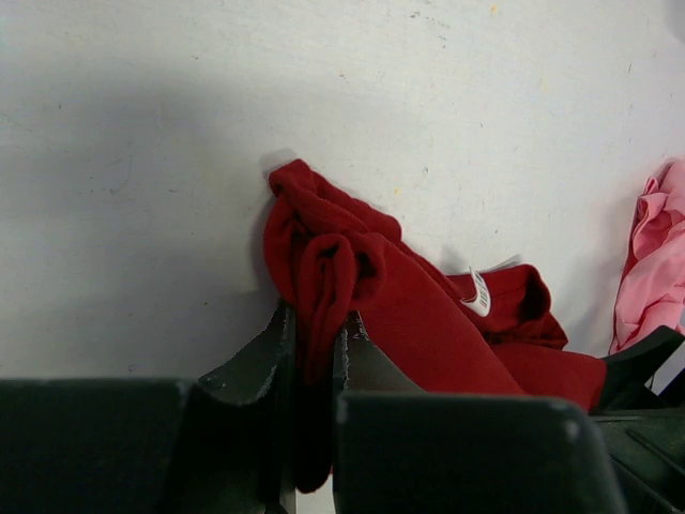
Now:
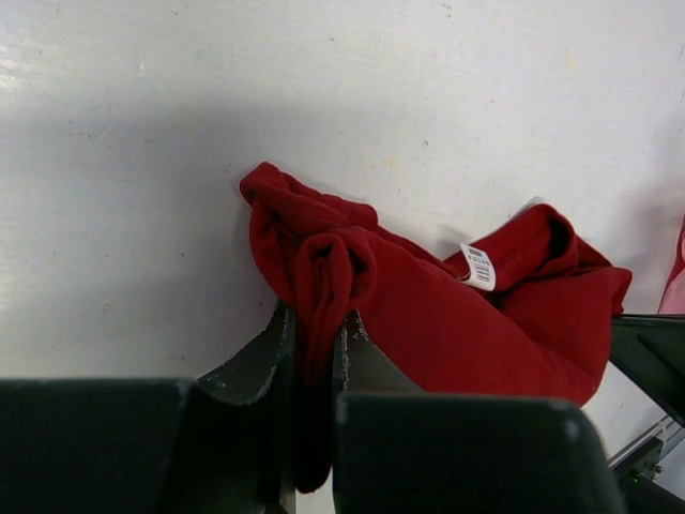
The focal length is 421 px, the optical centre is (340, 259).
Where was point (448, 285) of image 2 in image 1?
[458, 309]
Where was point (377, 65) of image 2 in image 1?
[382, 98]
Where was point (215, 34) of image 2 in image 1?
[234, 75]
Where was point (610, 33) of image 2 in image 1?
[575, 56]
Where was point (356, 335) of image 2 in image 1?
on the gripper
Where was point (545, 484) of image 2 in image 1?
on the gripper
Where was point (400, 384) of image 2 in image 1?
on the gripper
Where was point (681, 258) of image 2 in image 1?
[632, 256]
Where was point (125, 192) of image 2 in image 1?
[147, 244]
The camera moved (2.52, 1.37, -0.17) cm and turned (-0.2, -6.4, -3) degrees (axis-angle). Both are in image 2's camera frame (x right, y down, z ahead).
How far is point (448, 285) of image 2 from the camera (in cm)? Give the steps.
Same point in image 1: (458, 309)
Lens distortion: small
Without the rotation = (458, 309) rotated by (0.2, 6.4, 3) degrees = (508, 317)
Shift in x = 508 - 448 = 60 px
Pixels from centre = 508 - 340 = 168 px
Depth = (focal length · move right - pixels from centre · move ahead) / shift = (421 · 2.52 - 168 · (-0.17)) / 60 = (1060.92 - (-28.56)) / 60 = 1089.48 / 60 = 18.2 cm
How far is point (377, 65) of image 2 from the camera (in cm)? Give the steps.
Same point in image 1: (382, 98)
Lens distortion: small
Without the rotation = (382, 98) rotated by (0.2, 6.4, 3) degrees = (439, 97)
Shift in x = 439 - 377 = 62 px
Pixels from centre = 439 - 340 = 99 px
Depth = (focal length · move right - pixels from centre · move ahead) / shift = (421 · 2.52 - 99 · (-0.17)) / 62 = (1060.92 - (-16.83)) / 62 = 1077.75 / 62 = 17.4 cm
